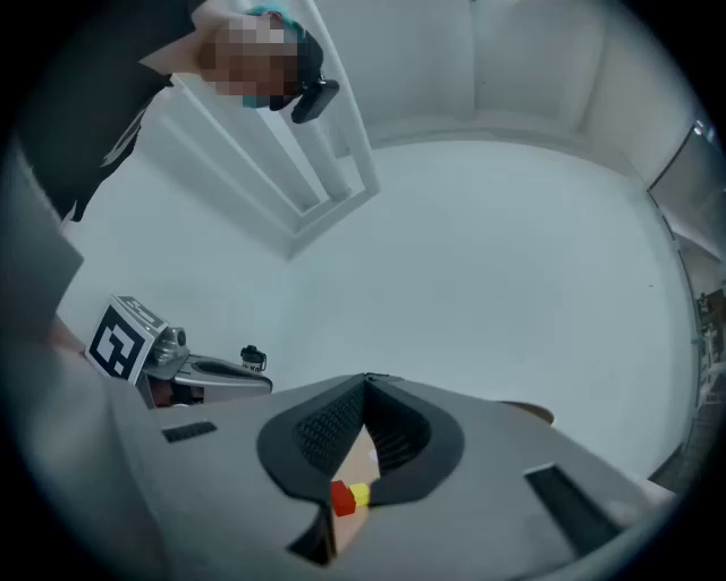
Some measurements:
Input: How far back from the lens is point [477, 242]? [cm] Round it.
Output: I'd say 68 cm.
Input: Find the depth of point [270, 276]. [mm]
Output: Roughly 873 mm from the viewpoint.
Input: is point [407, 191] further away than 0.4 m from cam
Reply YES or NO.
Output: YES
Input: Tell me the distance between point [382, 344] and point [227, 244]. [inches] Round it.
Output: Around 32 in, point to point.
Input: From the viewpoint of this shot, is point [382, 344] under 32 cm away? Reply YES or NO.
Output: NO
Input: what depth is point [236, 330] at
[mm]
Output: The camera is 672 mm from point [236, 330].
